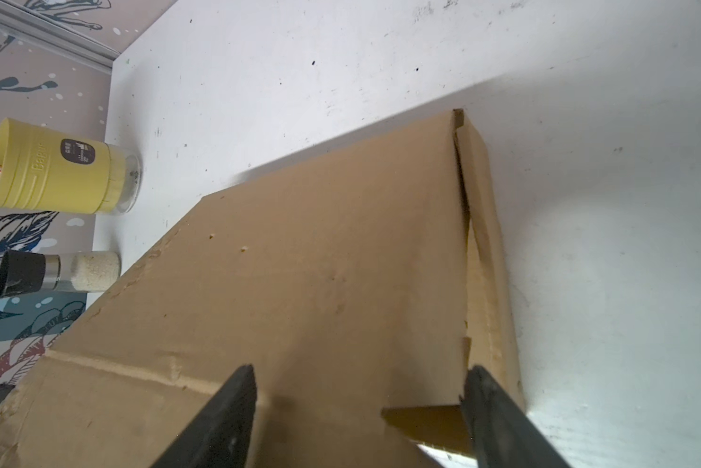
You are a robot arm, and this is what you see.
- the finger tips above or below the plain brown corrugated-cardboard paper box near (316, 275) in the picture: below
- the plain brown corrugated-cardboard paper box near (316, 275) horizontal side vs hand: left
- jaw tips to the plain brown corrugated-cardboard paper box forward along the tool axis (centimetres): 5.4
